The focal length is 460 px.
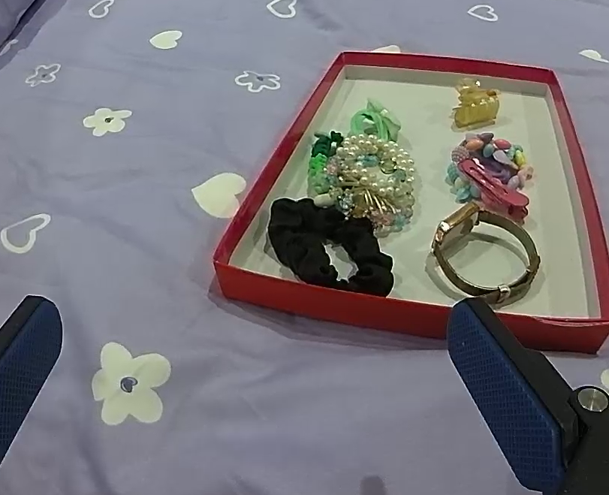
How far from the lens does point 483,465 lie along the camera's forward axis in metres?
0.167

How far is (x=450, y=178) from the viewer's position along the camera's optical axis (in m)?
0.314

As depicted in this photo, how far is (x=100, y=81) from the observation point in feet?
1.358

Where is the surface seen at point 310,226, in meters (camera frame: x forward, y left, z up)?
(0.278, -0.004, 0.013)

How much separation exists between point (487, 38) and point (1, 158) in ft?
1.652

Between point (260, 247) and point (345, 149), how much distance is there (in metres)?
0.092

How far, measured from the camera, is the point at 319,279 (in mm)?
233

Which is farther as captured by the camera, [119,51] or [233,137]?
[119,51]

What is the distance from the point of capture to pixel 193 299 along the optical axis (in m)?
0.248

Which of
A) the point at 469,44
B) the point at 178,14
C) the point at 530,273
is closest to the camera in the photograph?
the point at 530,273

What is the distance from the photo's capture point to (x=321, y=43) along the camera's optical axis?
461 millimetres

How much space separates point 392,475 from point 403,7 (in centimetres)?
49.0

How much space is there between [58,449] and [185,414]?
0.065 meters

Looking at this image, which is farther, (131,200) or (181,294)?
(131,200)

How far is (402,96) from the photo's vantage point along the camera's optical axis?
405 mm

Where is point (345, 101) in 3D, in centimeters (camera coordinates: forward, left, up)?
(40.0, -3.8, 12.9)

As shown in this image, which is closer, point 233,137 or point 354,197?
point 354,197

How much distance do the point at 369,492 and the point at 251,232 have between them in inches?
6.55

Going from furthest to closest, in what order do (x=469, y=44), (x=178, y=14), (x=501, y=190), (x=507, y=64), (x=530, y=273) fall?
1. (x=178, y=14)
2. (x=469, y=44)
3. (x=507, y=64)
4. (x=501, y=190)
5. (x=530, y=273)

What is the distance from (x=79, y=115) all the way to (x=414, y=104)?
306 millimetres

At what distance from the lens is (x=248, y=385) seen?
0.696 ft

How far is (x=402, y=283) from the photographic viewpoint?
256mm

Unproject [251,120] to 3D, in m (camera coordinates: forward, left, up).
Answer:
(0.368, 0.043, 0.104)
